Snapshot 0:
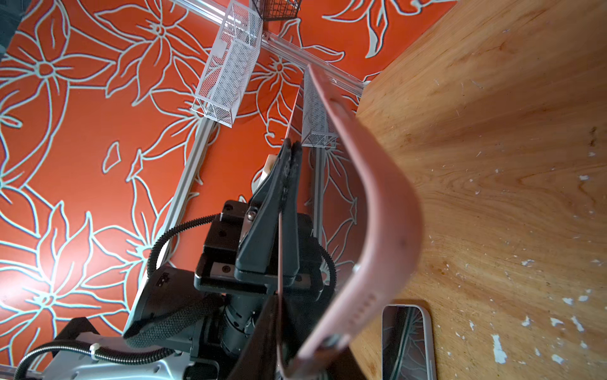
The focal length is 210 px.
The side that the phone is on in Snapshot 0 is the right.
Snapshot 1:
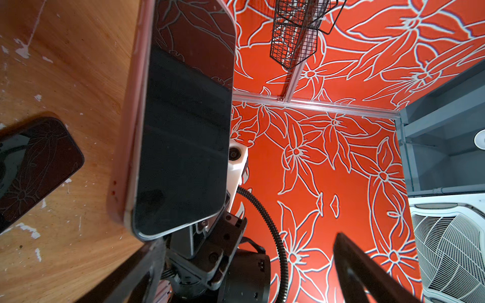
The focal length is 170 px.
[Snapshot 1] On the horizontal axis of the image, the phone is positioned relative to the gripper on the left.
